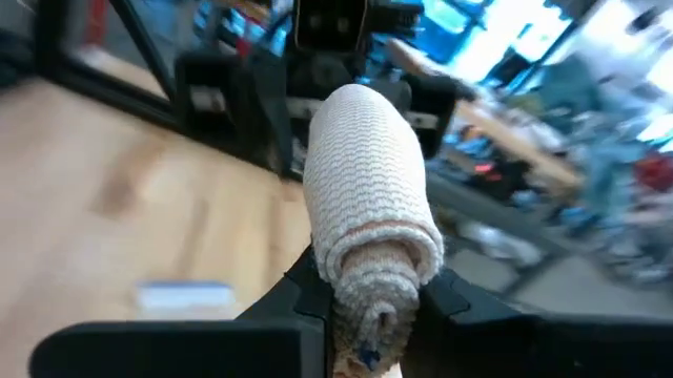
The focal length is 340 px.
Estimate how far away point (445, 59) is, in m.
4.93
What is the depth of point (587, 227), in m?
1.58
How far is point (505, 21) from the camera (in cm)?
456.2
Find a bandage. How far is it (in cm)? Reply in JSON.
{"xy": [367, 200], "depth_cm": 8.3}
